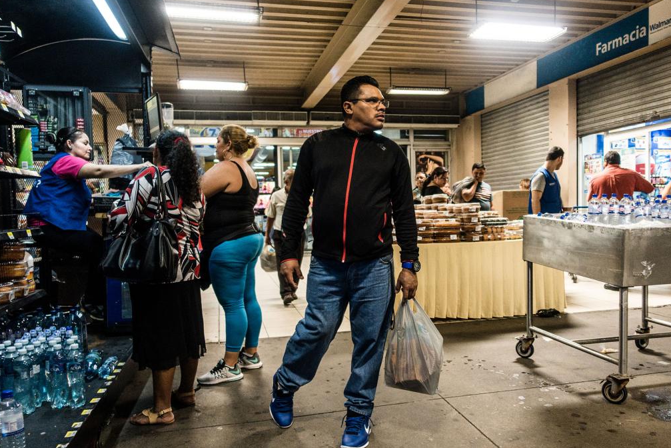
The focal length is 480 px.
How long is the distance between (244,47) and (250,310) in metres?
6.71

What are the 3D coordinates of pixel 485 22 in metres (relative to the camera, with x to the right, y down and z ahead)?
(2.12, -2.85, 6.78)

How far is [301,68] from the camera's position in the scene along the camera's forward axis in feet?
33.2

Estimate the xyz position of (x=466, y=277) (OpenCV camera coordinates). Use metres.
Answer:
(1.23, 0.50, 4.50)

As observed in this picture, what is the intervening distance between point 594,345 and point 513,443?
204 centimetres

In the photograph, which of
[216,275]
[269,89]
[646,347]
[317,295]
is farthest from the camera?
[269,89]

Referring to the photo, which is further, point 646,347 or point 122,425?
point 646,347

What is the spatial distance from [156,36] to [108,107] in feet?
8.10

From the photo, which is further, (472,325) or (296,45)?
(296,45)

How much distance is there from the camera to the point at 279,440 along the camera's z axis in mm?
2349

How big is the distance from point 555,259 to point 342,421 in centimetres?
184

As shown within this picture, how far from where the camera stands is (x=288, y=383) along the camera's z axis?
236 cm

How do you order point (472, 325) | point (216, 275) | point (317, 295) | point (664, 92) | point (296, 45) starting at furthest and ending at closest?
1. point (296, 45)
2. point (664, 92)
3. point (472, 325)
4. point (216, 275)
5. point (317, 295)

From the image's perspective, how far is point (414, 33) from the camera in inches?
321

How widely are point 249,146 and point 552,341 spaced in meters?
2.84

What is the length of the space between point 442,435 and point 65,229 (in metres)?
2.88

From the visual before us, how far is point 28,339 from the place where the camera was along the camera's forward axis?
7.96 ft

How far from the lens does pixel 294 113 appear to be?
11.8m

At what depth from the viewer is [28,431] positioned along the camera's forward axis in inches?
81.2

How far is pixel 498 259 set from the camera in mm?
4545

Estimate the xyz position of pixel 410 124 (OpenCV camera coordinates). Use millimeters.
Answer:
(1948, -2579, 12393)

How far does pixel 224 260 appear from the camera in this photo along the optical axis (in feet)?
9.63
